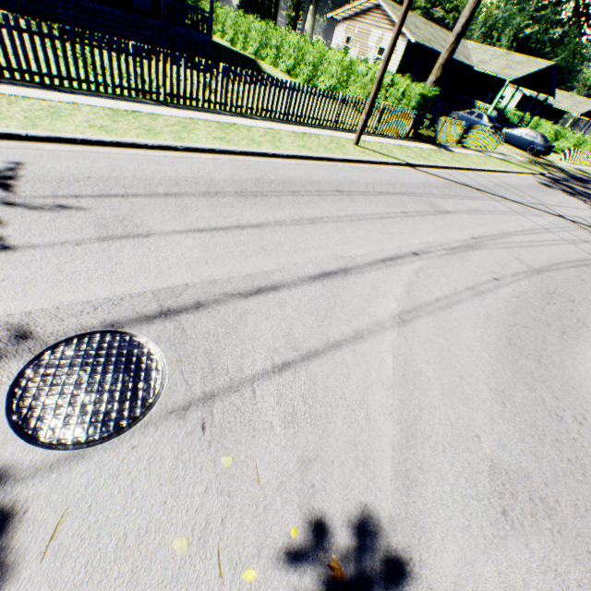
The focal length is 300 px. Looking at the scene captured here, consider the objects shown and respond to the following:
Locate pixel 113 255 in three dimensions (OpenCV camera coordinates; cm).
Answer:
(-233, -51, 378)

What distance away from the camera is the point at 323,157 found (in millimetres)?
8992

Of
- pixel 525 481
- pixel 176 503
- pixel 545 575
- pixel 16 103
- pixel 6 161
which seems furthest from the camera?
pixel 16 103

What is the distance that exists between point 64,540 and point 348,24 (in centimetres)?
4103

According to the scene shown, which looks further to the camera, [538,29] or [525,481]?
[538,29]

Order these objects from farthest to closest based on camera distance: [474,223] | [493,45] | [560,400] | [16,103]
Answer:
[493,45] > [474,223] > [16,103] > [560,400]

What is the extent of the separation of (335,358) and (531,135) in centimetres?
3280

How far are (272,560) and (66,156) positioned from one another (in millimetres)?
6677

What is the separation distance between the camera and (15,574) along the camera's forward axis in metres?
1.70

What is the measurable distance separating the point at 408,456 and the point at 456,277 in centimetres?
402

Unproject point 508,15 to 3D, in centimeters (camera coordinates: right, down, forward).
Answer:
(4324, -5694, 6003)

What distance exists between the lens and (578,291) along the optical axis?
687 centimetres

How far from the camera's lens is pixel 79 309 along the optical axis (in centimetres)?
308

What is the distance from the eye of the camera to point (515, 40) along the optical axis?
57.2 meters

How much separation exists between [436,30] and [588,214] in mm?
28745

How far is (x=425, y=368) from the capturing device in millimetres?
3734

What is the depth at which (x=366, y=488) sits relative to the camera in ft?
8.28

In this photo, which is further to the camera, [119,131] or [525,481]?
[119,131]

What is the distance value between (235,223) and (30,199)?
2.86m

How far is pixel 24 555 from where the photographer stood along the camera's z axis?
176 cm

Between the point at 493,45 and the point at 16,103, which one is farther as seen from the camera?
the point at 493,45

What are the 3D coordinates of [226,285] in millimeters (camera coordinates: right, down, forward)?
(-910, -128, 3910)

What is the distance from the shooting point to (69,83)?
764 cm
